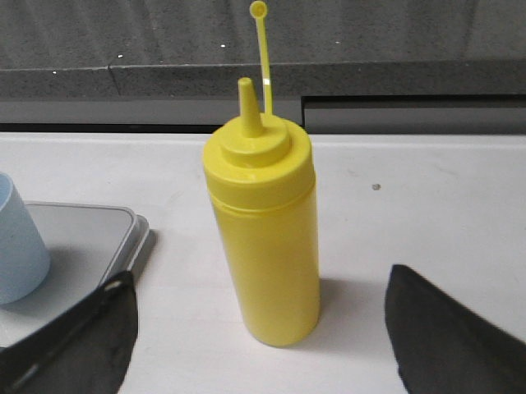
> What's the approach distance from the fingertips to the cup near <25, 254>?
15.9cm
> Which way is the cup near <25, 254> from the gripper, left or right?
Left
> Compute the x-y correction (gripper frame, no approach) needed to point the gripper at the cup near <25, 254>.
Left 17.3cm / down 7.7cm
